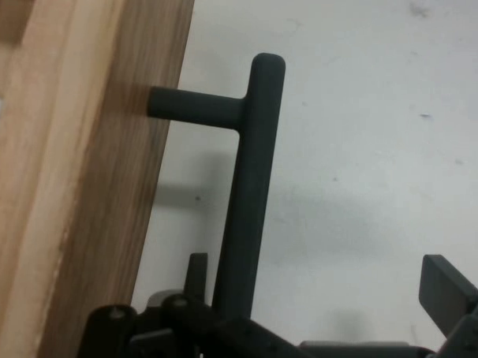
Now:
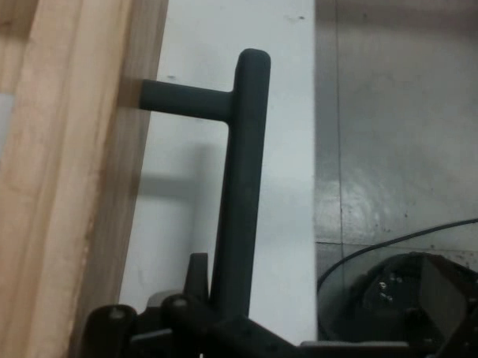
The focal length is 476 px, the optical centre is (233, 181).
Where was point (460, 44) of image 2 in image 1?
out of view
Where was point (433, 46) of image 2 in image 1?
out of view
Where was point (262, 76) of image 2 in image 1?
moved
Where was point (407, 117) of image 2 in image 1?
out of view
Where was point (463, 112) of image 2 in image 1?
out of view
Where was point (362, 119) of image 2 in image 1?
out of view
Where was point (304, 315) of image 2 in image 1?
out of view
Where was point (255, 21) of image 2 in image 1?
out of view
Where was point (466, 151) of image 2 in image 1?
out of view
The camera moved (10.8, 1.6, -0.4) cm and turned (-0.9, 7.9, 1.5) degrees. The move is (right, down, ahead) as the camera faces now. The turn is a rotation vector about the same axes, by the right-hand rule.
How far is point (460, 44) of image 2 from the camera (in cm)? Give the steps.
Match in image 1: out of view, so can't triangulate
Depth ≈ 107.2 cm
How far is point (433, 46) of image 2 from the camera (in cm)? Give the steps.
Match in image 1: out of view, so can't triangulate
Depth ≈ 106.2 cm
